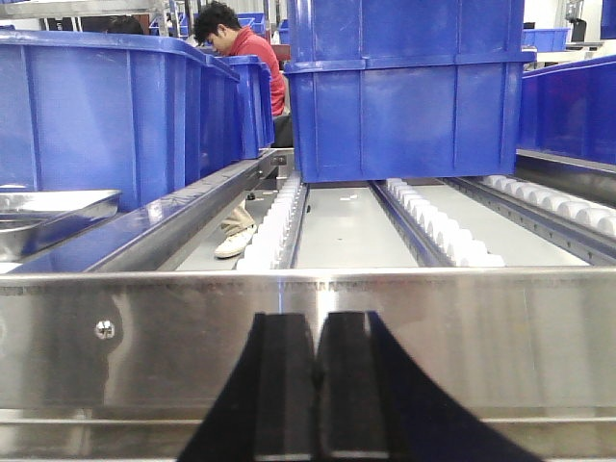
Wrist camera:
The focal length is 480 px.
<question>What depth would a depth sensor at the camera report for point (x=516, y=77)?</question>
<answer>0.687 m</answer>
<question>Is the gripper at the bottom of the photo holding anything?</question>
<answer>No, it looks empty</answer>
<question>Please determine how far apart the rail at (x=481, y=337) and point (x=516, y=77) are.</question>
<answer>0.576 m</answer>
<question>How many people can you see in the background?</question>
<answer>There is one person in view.</answer>
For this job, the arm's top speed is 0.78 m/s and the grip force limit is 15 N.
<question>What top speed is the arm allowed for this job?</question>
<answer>0.78 m/s</answer>
<question>Distance, point (x=43, y=51) to point (x=558, y=339)?</question>
<answer>0.485 m</answer>
<question>Which is nearer in depth, point (x=378, y=59) or point (x=558, y=339)?</question>
<answer>point (x=558, y=339)</answer>
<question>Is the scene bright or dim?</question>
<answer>Brightly lit</answer>
